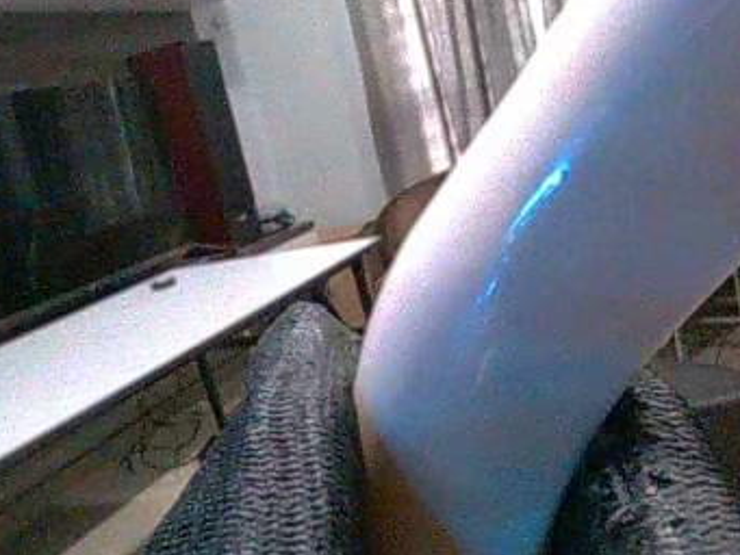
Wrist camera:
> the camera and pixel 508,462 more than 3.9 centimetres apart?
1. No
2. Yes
2
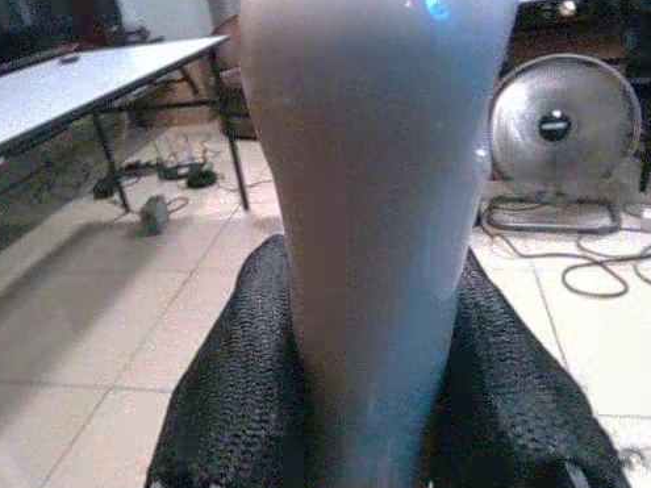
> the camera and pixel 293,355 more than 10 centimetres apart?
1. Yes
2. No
2
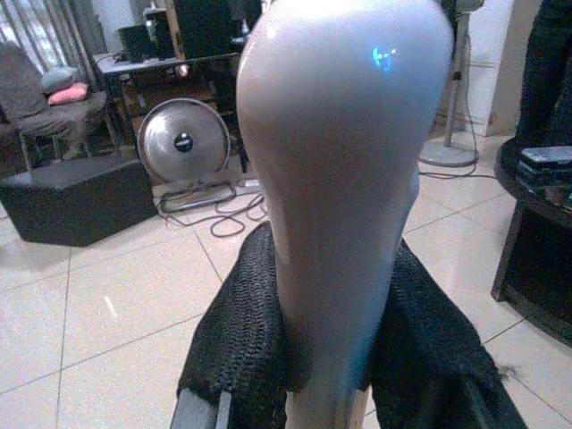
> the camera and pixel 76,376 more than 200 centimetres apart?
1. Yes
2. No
2
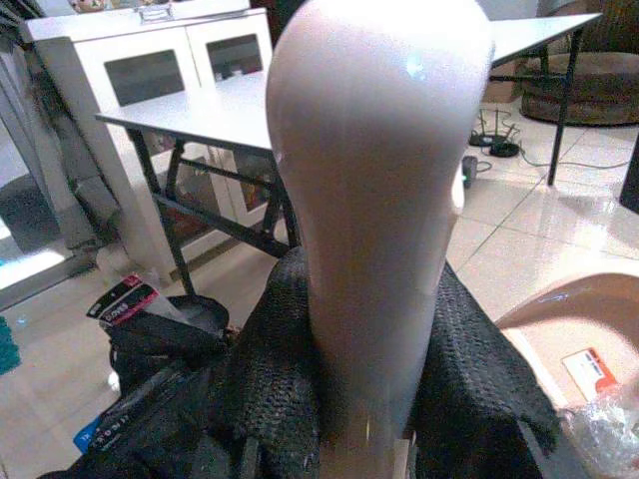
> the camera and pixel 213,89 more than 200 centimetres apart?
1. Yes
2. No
2
